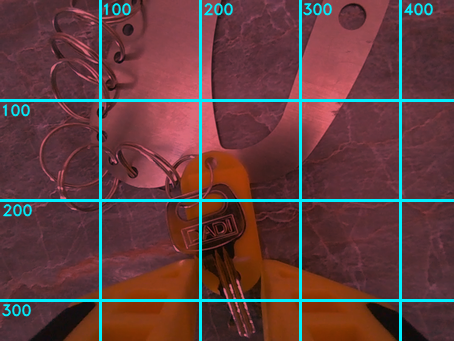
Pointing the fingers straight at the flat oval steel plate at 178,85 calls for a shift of 0.7 inches to the left and 2.2 inches up.
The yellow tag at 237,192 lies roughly 1.1 inches from the fingertips.
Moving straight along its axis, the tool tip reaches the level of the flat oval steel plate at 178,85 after 1.2 inches.
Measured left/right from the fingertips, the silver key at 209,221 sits 0.3 inches to the left.
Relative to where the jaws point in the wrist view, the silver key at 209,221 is 0.7 inches up.
